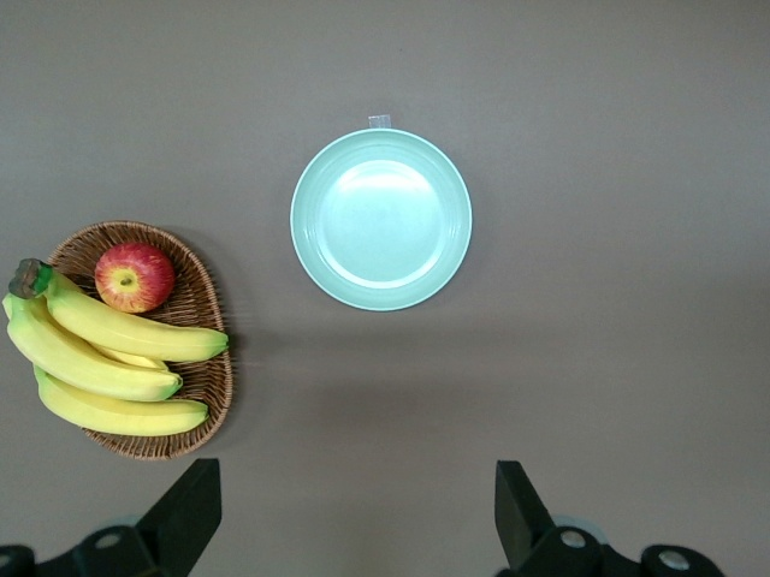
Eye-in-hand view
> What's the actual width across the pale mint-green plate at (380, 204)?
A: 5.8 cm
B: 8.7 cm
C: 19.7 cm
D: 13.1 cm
C
